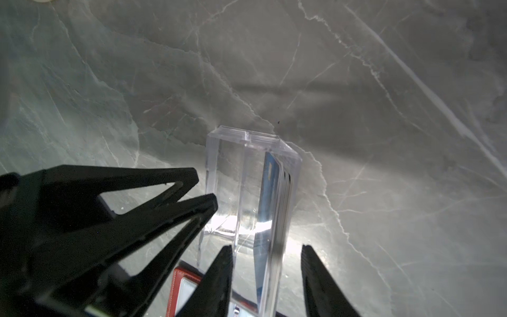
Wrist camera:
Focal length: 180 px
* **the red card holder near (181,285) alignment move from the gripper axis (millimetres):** 94 left and 132 down
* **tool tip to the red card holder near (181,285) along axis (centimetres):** 5.8
